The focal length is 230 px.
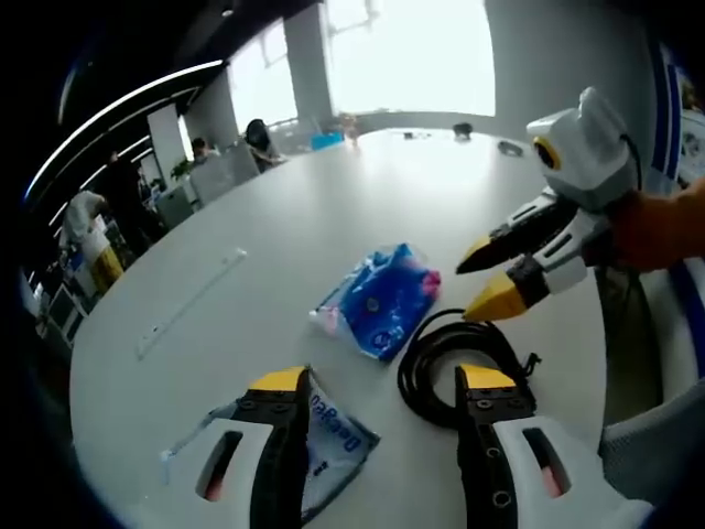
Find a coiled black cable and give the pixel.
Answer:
[449, 363]

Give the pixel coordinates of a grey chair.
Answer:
(661,441)

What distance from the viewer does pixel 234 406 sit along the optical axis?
0.165m

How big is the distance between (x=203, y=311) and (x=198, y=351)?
7.9 cm

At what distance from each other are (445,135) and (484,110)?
877mm

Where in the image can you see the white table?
[332, 187]

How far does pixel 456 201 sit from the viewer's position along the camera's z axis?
0.458 m

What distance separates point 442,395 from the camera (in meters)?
0.180

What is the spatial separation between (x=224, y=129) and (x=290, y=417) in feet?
16.778

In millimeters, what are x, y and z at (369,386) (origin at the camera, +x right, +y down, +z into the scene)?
(-5, 105, 196)

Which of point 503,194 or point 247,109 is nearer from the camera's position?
point 503,194

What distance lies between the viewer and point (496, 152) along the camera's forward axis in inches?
31.97

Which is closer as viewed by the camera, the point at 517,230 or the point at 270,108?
the point at 517,230

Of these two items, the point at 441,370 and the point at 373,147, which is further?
the point at 373,147

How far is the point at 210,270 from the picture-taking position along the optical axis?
14.70 inches

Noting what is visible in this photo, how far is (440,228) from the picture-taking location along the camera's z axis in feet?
1.246

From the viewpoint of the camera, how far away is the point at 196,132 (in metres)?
3.654

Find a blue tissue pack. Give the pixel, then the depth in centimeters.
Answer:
(381, 298), 25.4 centimeters

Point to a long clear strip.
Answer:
[187, 302]

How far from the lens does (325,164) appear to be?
0.820 metres

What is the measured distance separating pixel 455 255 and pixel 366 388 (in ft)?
0.725

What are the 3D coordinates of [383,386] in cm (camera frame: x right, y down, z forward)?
(0.8, 10.4, 19.5)
